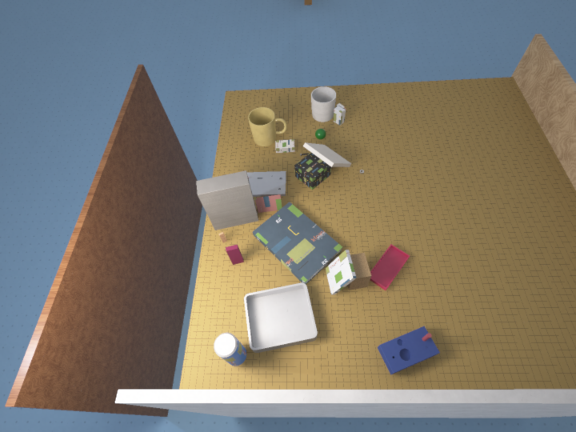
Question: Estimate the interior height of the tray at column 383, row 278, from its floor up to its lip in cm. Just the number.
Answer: 0.9

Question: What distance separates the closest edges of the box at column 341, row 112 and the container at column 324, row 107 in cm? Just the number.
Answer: 1.1

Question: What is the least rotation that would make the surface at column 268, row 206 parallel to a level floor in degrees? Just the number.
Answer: 90

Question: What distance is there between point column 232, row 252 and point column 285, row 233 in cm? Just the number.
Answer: 17.6

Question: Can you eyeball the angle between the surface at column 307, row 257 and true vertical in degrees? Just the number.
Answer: 90

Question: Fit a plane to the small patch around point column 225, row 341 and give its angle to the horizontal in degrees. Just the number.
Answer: 0

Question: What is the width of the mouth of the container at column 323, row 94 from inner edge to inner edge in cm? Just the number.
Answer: 8.5

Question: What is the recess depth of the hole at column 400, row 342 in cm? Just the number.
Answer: 0.6

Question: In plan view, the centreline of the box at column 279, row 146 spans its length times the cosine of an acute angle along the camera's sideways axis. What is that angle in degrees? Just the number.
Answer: 2

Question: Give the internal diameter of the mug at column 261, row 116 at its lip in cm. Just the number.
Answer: 8.8

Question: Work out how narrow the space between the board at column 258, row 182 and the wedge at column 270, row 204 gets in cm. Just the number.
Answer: 3.9

